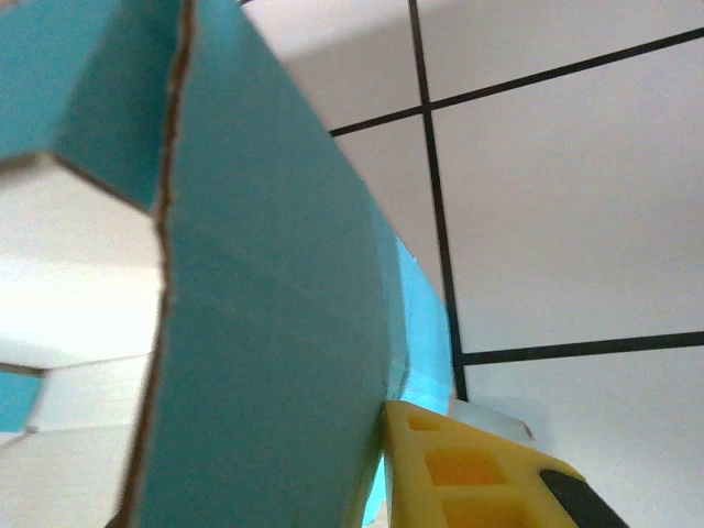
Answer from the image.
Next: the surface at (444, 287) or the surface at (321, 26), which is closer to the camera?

the surface at (444, 287)

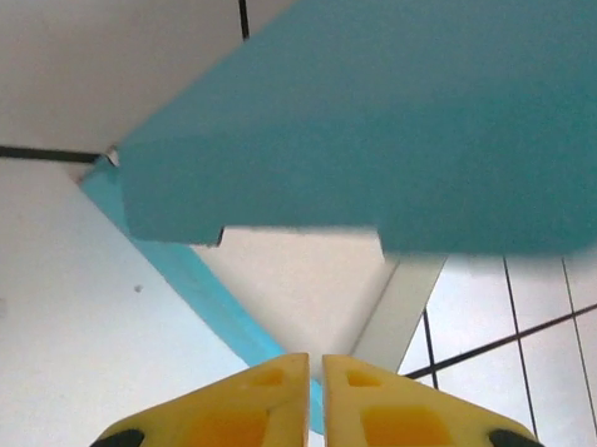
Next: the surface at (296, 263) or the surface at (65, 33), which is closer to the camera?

the surface at (65, 33)

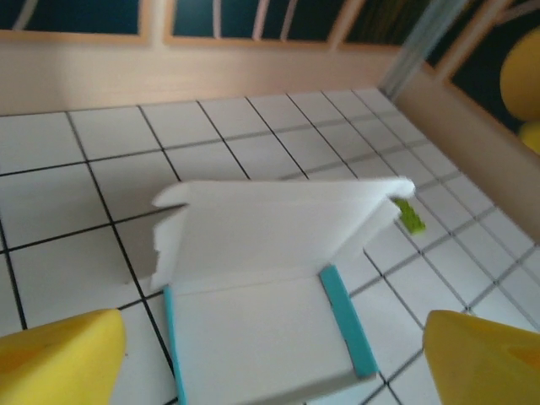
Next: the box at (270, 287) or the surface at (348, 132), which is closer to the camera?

the box at (270, 287)

